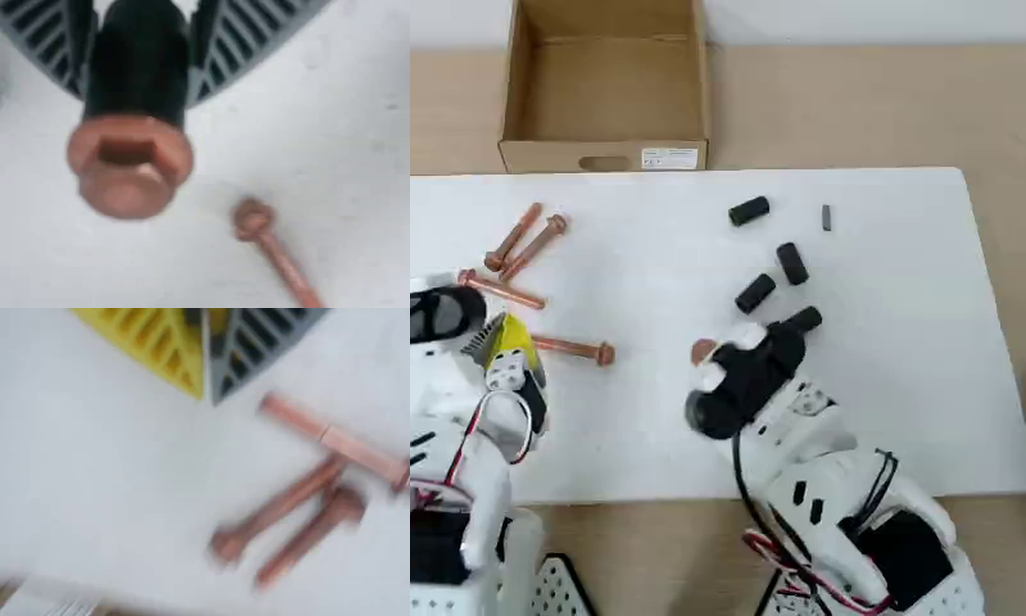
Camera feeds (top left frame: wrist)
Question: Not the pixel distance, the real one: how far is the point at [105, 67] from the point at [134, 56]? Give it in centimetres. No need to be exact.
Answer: Straight line: 1 cm.

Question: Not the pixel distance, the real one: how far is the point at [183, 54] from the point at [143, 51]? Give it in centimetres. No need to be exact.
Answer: Straight line: 2 cm.

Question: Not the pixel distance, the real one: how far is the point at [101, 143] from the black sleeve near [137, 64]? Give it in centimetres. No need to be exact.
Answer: Straight line: 3 cm.

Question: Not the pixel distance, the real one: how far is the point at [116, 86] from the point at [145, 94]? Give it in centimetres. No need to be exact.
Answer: Straight line: 1 cm.

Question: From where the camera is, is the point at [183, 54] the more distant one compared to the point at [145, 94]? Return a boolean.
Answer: true

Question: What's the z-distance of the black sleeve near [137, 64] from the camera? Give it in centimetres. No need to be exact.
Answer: Its depth is about 10 cm.

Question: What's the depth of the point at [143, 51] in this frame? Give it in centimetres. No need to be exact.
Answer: The camera is 11 cm from the point at [143, 51].

